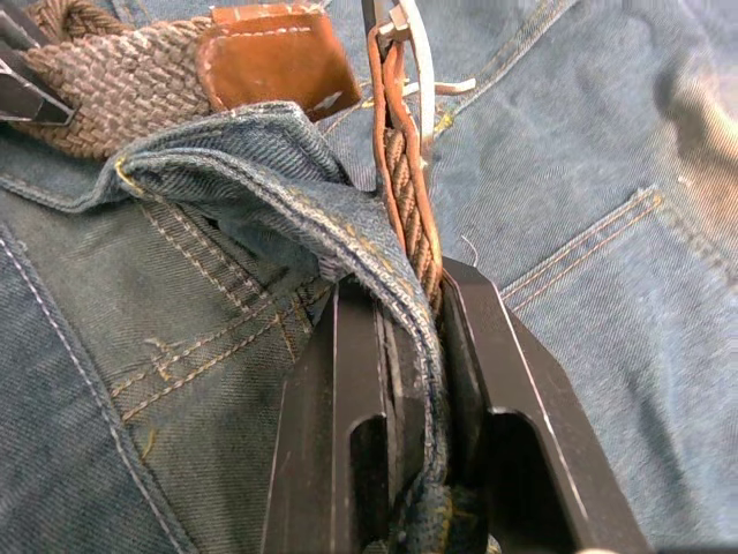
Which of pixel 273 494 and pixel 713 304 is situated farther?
pixel 713 304

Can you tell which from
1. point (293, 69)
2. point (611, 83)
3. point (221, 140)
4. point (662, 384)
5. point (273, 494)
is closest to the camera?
point (273, 494)

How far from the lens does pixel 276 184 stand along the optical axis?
82 millimetres

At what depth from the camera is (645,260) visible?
0.604 ft

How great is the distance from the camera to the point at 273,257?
123 millimetres

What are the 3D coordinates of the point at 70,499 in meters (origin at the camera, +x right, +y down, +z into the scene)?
(-0.076, 0.057, 0.115)

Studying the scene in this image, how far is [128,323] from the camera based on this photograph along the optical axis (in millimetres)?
132

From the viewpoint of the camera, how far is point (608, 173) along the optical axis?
0.200 m

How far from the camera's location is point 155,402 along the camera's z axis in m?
0.125

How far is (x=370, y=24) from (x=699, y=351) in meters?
0.169

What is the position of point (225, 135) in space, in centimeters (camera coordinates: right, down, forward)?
(-3.1, -3.1, 9.9)

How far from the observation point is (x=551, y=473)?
0.052 m

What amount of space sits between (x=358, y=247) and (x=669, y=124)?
0.217 meters

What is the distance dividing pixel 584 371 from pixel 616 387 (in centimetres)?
1.3

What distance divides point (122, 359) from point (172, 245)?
0.038 meters

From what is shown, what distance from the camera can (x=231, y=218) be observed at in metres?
0.116

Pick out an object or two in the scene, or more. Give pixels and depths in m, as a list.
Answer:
- silver buckle (408, 35): 0.091 m

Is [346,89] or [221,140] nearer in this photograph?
[221,140]
